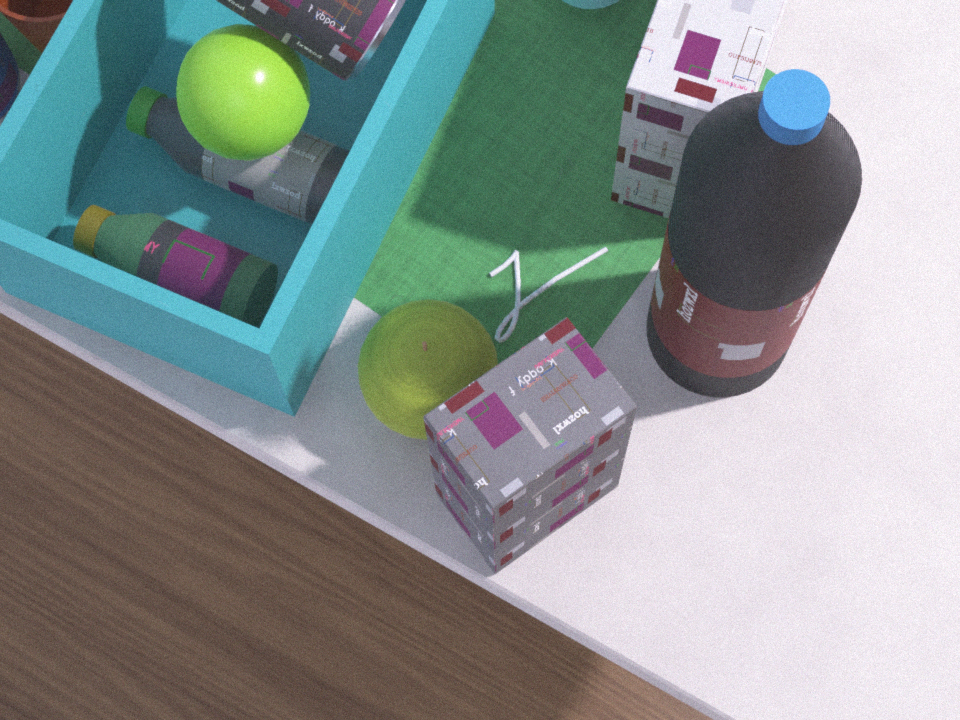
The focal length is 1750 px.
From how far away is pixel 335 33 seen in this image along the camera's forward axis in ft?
3.202

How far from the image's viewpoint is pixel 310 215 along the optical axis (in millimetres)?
1062

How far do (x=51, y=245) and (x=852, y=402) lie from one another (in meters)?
0.480

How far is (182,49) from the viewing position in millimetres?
1136

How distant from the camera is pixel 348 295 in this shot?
106.7cm

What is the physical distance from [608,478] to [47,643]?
104.7 centimetres

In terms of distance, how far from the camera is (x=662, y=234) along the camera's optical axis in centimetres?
109.3

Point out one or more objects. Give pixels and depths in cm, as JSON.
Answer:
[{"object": "box", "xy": [530, 444], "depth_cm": 87.9}]

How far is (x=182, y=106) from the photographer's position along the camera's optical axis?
100.7 cm

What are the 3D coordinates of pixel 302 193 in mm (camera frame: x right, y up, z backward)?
(-107, 100, -1054)

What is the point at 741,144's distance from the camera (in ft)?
2.658

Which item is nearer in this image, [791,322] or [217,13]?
[791,322]

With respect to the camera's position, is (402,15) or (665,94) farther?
(402,15)

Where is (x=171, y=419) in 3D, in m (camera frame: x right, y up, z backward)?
(-0.343, -0.066, -1.945)

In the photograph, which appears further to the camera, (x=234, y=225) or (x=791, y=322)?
(x=234, y=225)

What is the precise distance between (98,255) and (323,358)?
0.150 meters

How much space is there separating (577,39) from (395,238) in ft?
0.594

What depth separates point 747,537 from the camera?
1.032 metres
